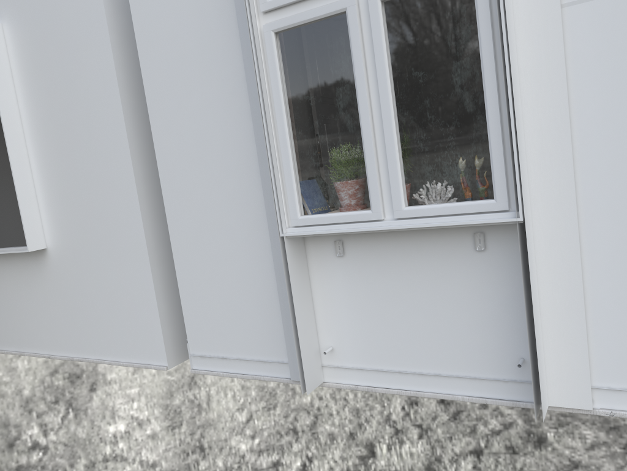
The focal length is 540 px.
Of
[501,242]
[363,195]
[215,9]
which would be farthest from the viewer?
[215,9]

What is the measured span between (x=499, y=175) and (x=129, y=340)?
2.56m

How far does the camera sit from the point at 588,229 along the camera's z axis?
81.0 inches

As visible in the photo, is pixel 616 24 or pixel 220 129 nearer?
pixel 616 24

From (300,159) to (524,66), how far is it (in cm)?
101

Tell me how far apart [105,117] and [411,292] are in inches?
82.9

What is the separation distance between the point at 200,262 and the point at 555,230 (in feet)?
6.13

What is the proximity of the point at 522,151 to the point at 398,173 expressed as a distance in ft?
1.60

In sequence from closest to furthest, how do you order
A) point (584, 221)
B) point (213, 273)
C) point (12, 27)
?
point (584, 221) < point (213, 273) < point (12, 27)

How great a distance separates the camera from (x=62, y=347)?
3.91 metres

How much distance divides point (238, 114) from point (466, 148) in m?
1.21

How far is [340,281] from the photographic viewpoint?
2.64 m

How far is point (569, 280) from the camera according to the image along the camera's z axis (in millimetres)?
2096

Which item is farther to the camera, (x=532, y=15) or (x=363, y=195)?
(x=363, y=195)

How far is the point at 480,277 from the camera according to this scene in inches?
90.2

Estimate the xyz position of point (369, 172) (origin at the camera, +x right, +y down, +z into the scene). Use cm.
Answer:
(24, -26, 231)

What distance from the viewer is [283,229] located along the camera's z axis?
2553 mm

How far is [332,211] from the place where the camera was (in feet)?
8.10

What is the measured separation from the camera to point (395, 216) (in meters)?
2.29

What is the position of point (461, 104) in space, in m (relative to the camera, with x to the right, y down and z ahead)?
(0.57, -0.50, 2.10)

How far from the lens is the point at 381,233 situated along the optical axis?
8.16ft

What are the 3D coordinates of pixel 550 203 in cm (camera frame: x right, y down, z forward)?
(91, -11, 208)

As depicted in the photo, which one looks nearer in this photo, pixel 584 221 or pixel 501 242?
pixel 584 221
